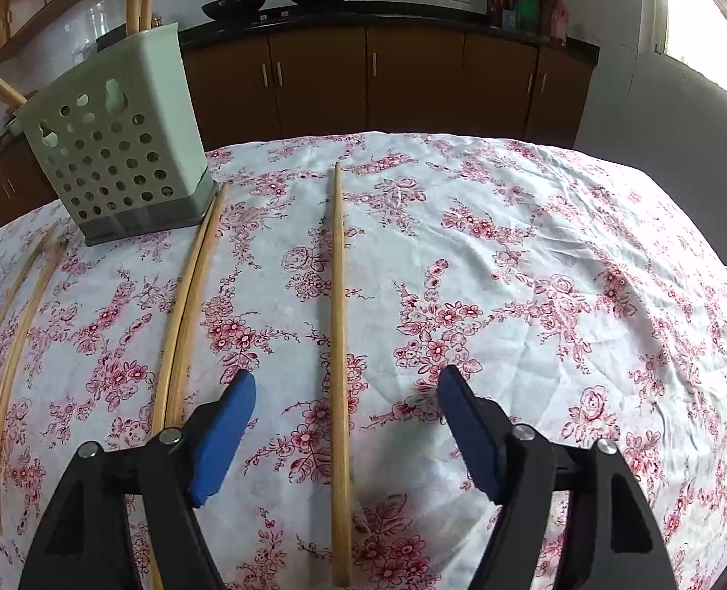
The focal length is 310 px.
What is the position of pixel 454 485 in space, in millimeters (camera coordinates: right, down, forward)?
(36, 72, 99)

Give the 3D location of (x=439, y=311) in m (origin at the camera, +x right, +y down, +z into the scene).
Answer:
(0.038, 0.008, 0.153)

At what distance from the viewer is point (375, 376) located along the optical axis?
13.0 cm

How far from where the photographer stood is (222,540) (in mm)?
82

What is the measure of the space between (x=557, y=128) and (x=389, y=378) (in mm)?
1763

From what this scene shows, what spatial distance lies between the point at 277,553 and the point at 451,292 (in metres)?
0.15

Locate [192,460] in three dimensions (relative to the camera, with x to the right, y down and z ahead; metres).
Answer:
(-0.043, 0.043, 0.063)

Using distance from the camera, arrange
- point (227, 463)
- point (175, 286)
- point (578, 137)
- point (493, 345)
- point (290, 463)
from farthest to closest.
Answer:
1. point (578, 137)
2. point (175, 286)
3. point (493, 345)
4. point (290, 463)
5. point (227, 463)

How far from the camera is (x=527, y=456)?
0.206 feet

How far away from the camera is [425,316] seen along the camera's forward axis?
15.1 centimetres

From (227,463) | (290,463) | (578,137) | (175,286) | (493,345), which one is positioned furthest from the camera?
(578,137)

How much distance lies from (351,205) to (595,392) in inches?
7.53

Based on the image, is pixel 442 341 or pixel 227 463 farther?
pixel 442 341

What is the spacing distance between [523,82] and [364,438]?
5.243 feet

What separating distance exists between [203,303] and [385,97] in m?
1.31

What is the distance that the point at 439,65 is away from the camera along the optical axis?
3.366 feet

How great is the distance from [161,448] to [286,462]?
0.183 feet

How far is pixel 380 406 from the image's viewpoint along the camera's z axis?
0.12 metres

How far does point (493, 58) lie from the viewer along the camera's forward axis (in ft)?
3.23

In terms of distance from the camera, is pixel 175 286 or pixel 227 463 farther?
pixel 175 286

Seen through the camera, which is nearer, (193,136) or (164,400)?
(164,400)

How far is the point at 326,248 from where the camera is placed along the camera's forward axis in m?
0.18

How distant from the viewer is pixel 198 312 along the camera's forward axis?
150 mm
